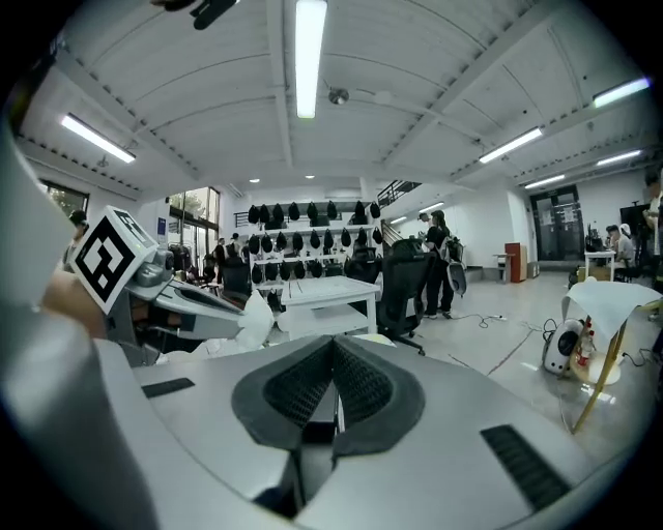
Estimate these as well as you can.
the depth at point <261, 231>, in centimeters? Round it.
Maybe 215cm.
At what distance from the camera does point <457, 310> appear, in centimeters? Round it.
That's 206cm.
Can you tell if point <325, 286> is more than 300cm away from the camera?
No
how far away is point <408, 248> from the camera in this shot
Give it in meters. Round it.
Point <408, 248> sits about 1.11m away.
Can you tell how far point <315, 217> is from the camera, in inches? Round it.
90in.
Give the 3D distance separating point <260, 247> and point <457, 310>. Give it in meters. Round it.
It comes to 3.21m.
